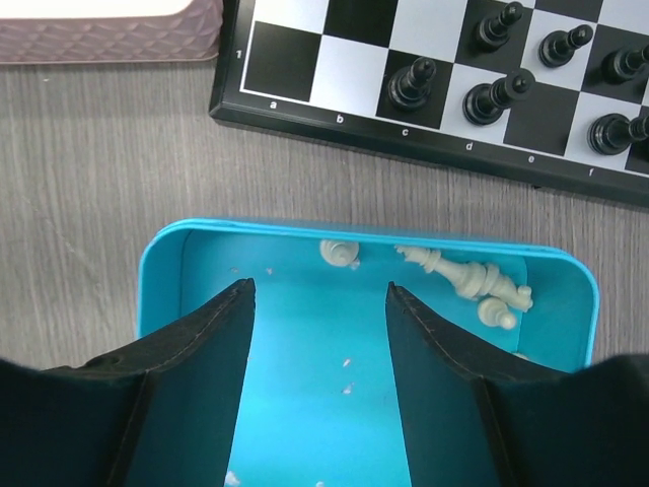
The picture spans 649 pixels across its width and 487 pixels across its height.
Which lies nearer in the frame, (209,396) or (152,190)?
(209,396)

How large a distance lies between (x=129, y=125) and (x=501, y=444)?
210mm

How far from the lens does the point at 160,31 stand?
0.161 m

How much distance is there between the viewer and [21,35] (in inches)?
6.26

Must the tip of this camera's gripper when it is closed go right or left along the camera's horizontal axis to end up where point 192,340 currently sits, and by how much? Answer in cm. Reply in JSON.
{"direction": "left", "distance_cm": 2.7}

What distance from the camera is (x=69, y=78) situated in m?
0.196

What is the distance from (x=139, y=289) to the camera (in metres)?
0.149

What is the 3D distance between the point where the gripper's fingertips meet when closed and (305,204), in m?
0.070

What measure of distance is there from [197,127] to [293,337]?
0.393 feet

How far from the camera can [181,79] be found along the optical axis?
0.651 ft

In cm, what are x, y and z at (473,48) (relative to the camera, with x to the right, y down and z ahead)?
(6.9, -9.1, 18.5)

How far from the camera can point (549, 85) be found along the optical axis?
0.616 feet

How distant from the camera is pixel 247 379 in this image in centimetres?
21.4

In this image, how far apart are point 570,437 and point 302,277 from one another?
17.0 centimetres

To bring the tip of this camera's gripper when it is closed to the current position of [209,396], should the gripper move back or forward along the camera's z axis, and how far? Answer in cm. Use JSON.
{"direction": "back", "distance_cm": 5.8}

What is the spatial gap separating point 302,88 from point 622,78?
0.150 m

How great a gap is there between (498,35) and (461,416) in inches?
6.84

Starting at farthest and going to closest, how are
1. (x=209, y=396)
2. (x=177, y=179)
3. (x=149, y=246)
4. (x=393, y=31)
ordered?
(x=177, y=179), (x=393, y=31), (x=149, y=246), (x=209, y=396)

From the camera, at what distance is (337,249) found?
199 millimetres

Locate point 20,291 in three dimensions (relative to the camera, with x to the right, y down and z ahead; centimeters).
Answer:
(-16.1, 2.6, 20.7)

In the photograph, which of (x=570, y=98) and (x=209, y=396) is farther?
(x=570, y=98)

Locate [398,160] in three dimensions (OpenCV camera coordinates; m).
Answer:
(0.037, -0.043, 0.206)

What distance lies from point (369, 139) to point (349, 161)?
0.067 feet

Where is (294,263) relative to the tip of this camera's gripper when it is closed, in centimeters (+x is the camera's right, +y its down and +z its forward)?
(-1.4, -0.7, 5.9)

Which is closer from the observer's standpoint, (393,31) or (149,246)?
(149,246)

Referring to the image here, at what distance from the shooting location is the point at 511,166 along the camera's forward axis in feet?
0.626

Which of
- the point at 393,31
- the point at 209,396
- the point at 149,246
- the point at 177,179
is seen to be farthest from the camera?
the point at 177,179
